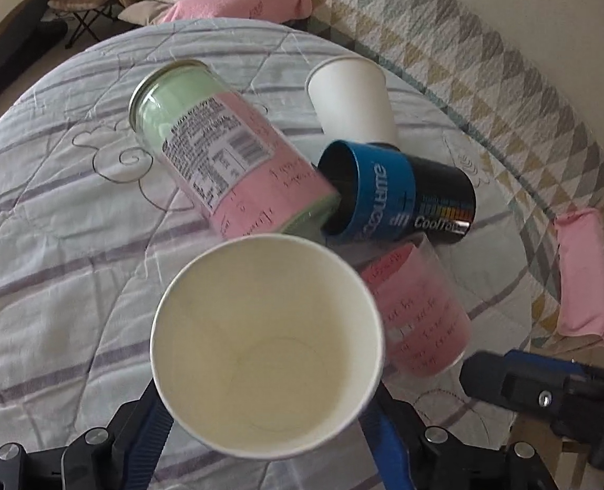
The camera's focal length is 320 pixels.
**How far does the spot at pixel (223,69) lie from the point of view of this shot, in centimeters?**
27.4 centimeters.

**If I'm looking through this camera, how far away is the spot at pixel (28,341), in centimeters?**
12.5 centimeters.

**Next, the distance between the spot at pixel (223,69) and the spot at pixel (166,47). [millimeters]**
71 millimeters.

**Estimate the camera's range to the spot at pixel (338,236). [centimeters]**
20.4 centimeters.

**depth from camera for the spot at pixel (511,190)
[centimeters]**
105.9 centimeters.

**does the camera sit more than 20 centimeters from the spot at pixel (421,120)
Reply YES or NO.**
YES.

